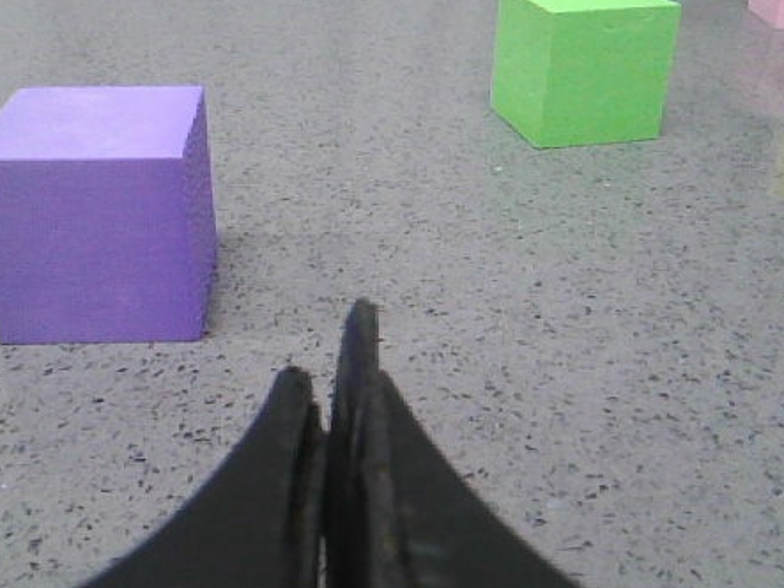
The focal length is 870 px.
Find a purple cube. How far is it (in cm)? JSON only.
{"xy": [87, 181], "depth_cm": 23.4}
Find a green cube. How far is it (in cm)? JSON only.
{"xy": [583, 45], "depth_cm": 37.4}
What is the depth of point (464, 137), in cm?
40.7
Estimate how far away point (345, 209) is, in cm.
33.8
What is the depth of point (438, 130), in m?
0.416
